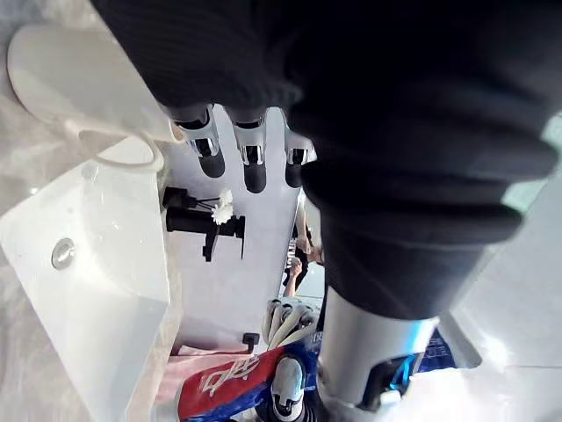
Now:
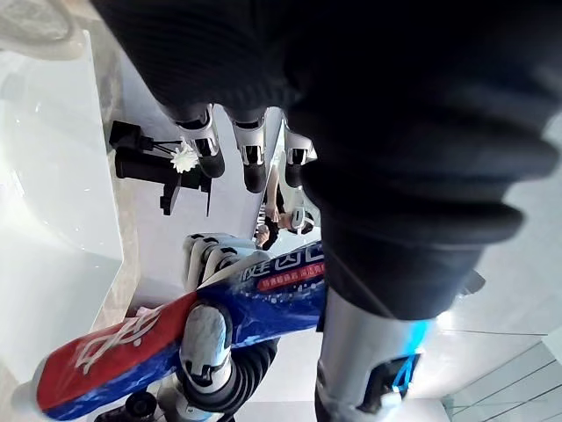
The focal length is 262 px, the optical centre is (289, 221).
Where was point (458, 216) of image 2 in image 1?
on the gripper
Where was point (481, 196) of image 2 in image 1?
on the gripper
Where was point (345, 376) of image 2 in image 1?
on the gripper
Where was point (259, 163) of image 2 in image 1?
on the gripper
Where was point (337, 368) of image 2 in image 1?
on the gripper
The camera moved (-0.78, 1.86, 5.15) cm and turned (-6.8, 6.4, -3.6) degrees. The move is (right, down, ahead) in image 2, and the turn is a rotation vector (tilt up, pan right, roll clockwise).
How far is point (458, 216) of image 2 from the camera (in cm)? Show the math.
Same point in image 1: it moves with the camera, so can't triangulate
Estimated depth: about 5.2 cm
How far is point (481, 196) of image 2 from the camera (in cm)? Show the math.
Same point in image 1: it moves with the camera, so can't triangulate
Estimated depth: about 5.0 cm
